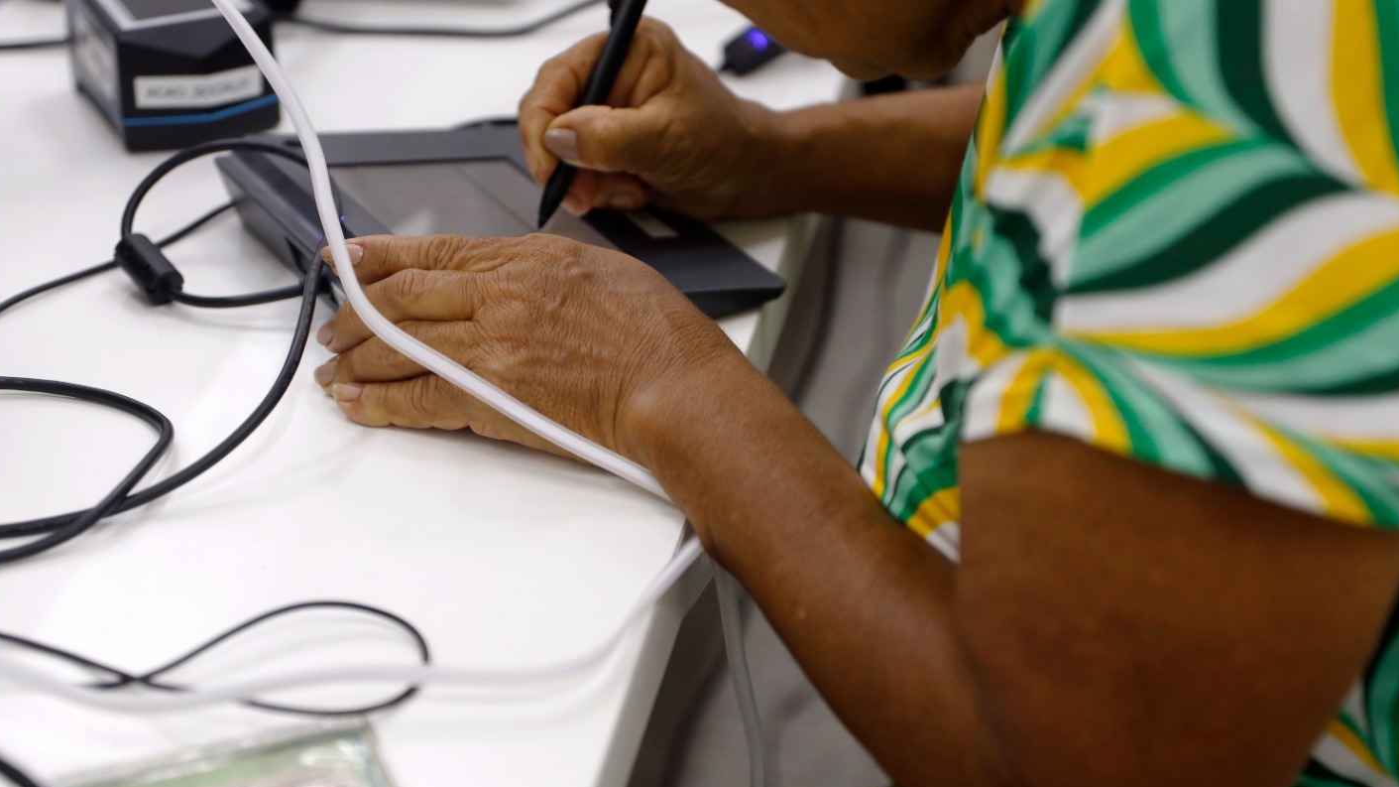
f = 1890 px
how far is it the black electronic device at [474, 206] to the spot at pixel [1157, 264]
34.8cm
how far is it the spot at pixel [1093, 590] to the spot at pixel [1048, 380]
5.7cm
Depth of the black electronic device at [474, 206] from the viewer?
75.5cm
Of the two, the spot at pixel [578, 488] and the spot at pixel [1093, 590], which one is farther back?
the spot at pixel [578, 488]
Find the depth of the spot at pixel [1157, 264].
48.2cm
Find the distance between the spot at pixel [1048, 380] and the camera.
49.3cm
